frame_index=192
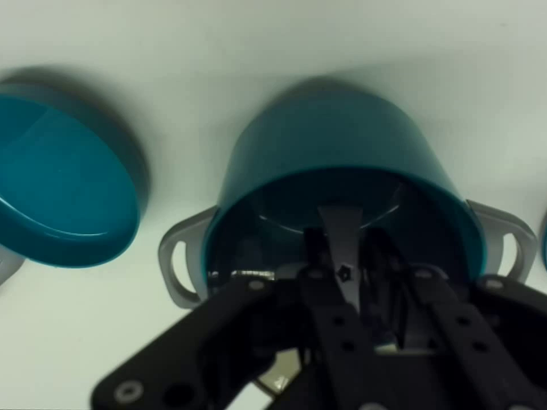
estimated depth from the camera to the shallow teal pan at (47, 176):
25.3 centimeters
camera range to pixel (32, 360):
36.5 centimeters
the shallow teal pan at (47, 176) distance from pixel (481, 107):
25.0 centimeters
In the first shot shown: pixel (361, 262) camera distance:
16.1 centimeters
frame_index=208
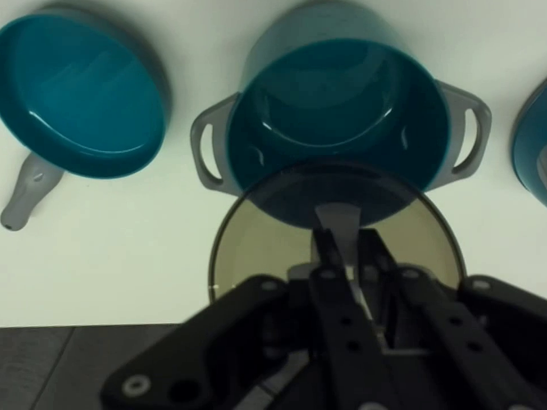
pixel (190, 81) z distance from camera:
28.1 centimeters
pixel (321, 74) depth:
27.1 centimeters
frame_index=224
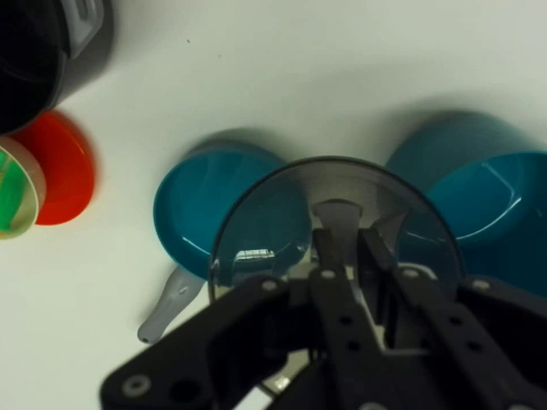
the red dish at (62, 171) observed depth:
30.6 centimeters
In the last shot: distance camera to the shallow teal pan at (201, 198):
32.0 centimeters
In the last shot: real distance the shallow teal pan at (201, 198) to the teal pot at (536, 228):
23.6 centimeters
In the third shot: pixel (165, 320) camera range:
35.2 centimeters
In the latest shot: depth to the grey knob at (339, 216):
17.9 centimeters
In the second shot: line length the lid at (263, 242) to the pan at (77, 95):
19.4 centimeters
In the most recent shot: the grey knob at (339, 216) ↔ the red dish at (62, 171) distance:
22.5 centimeters
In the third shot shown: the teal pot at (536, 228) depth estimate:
28.5 centimeters
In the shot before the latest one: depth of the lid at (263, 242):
18.3 centimeters
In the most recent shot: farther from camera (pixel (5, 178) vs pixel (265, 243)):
Pixel (5, 178)
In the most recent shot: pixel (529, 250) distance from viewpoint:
28.4 centimeters
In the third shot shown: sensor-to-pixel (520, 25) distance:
25.6 centimeters
